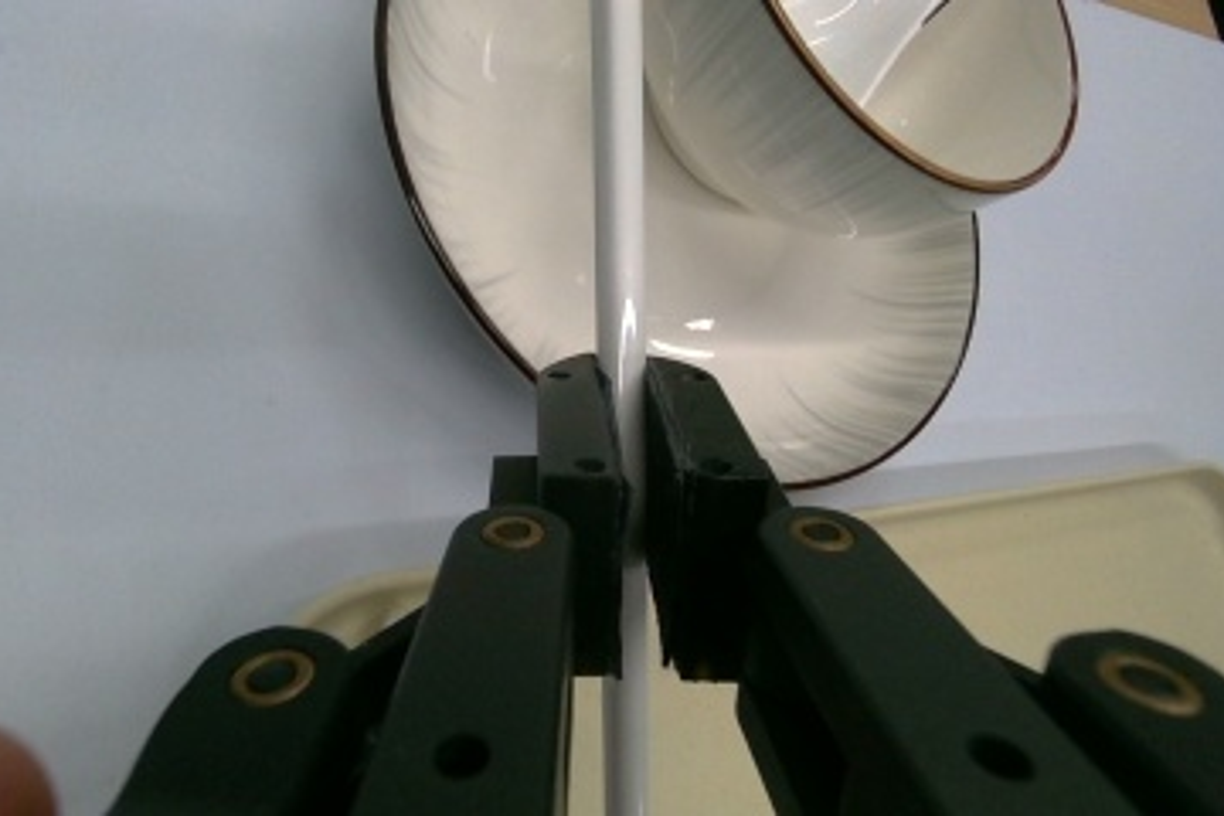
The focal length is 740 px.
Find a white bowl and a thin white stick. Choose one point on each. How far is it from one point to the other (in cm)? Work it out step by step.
White bowl: pixel (851, 117), depth ~ 13.8 cm
Thin white stick: pixel (623, 375), depth ~ 9.6 cm
Gap in the image plane ~ 6.9 cm
Depth gap = 13.8 - 9.6 = 4.2 cm
Total distance = sqrt(gap in the image plane**2 + depth gap**2) = sqrt(6.9**2 + 4.2**2) = 8.1 cm
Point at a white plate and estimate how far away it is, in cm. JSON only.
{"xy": [821, 317], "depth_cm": 21.8}
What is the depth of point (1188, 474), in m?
0.282
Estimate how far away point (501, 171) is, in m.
0.181
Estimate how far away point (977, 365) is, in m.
0.259
